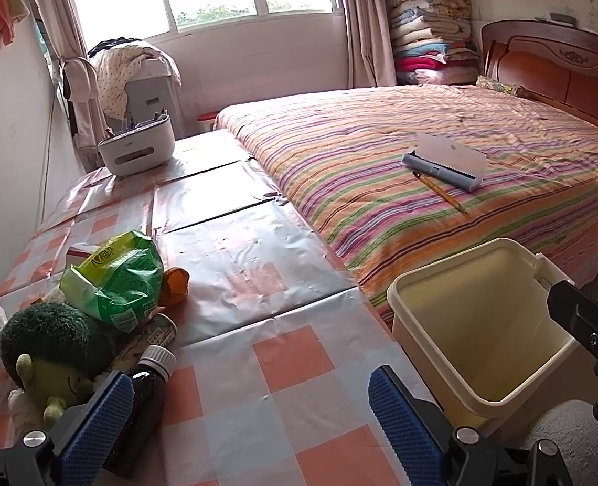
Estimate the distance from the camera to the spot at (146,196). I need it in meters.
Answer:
Depth: 0.628 meters.
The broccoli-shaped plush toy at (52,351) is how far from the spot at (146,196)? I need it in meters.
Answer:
Close to 0.496 meters.
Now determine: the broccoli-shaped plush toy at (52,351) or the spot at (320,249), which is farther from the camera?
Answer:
It's the spot at (320,249).
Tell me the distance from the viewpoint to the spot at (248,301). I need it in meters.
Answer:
Around 0.329 meters.
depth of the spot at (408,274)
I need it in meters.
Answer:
It's roughly 0.321 meters from the lens.
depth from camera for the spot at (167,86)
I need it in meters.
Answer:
That's 1.841 meters.
